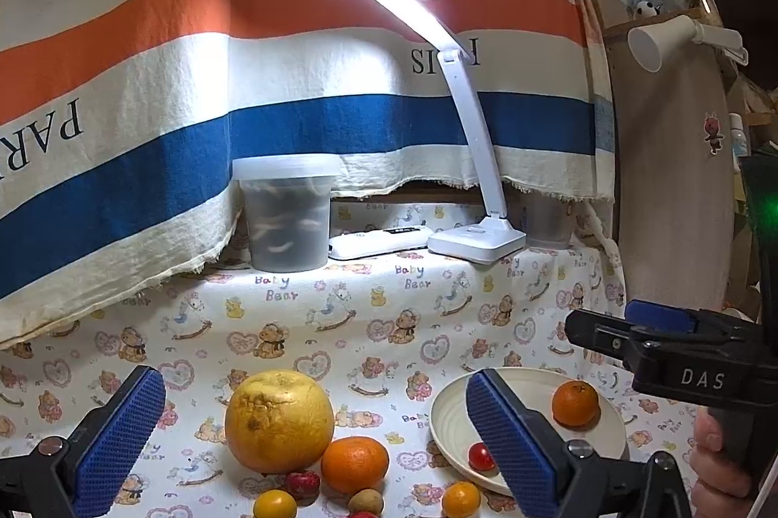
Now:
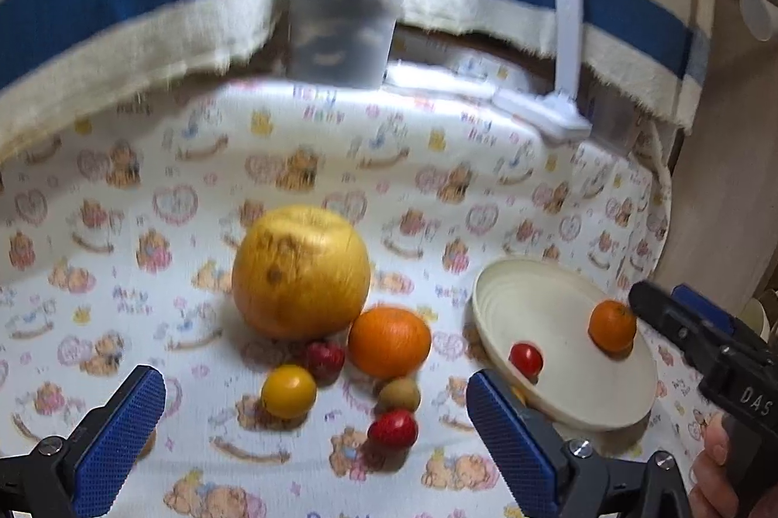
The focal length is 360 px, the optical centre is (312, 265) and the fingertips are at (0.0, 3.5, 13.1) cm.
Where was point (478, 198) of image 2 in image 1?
[427, 333]
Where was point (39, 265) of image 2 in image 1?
[65, 419]
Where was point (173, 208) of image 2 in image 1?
[174, 378]
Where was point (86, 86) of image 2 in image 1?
[99, 286]
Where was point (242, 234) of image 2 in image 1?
[230, 395]
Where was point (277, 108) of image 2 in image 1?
[245, 295]
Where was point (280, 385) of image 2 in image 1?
[266, 503]
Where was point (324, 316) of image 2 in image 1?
[296, 451]
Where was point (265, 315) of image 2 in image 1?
[251, 455]
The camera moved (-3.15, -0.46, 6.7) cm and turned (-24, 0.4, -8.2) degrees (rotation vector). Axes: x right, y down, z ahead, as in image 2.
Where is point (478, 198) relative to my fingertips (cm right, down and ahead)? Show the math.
In image 1: (427, 333)
Lens distortion: too large to triangulate
Depth ≈ 29.3 cm
Right of the camera ≈ 14.8 cm
Down from the camera ≈ -6.0 cm
From the fingertips = (right, down, depth) − fingertips = (14.8, -6.0, 29.3) − (0.0, 3.5, 13.1) = (14.8, -9.5, 16.2) cm
Would closing now pinch that exact spot? no
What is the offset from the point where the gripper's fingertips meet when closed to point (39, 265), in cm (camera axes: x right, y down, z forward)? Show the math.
In image 1: (65, 419)
Lens distortion: too large to triangulate
Depth ≈ 24.7 cm
Right of the camera ≈ -23.8 cm
Down from the camera ≈ 0.0 cm
From the fingertips = (right, down, depth) − fingertips = (-23.8, 0.0, 24.7) − (0.0, 3.5, 13.1) = (-23.8, -3.5, 11.6) cm
Would closing now pinch that exact spot? no
